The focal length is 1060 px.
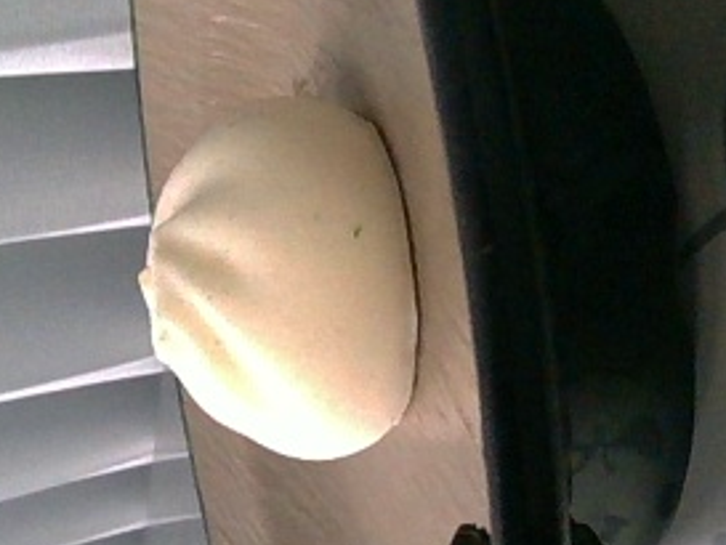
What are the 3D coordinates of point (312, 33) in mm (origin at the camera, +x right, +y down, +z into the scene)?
(-9, -42, 189)

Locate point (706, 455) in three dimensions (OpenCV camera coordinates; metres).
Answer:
(0.045, 0.024, 0.137)

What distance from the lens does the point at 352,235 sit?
0.146 metres

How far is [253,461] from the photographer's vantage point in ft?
0.787

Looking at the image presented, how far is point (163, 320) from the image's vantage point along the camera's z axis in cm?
15.7

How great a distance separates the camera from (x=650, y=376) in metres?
0.130

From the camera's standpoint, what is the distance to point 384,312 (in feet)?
0.490

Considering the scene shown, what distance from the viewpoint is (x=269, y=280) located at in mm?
145

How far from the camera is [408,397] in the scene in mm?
164

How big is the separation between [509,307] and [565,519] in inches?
0.65

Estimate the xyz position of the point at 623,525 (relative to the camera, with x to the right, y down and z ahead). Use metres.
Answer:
(0.034, 0.033, 0.136)

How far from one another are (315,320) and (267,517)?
0.334ft

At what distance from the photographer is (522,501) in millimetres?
71

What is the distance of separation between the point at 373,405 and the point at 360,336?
1.3 centimetres

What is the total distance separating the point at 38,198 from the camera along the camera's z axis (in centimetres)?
47.4
